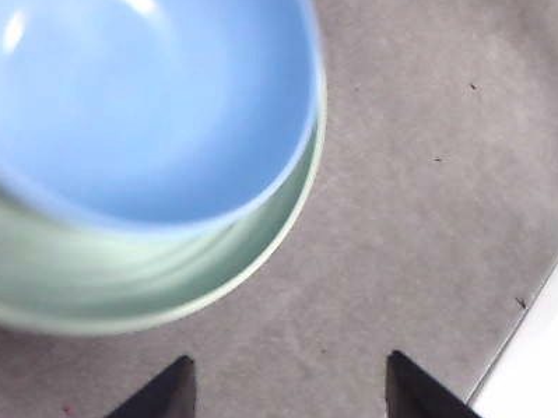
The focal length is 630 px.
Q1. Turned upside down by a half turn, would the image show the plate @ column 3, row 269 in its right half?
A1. Yes.

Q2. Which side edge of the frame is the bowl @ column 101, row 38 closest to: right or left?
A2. Left.

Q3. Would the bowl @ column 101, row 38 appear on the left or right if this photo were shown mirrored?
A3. Right.

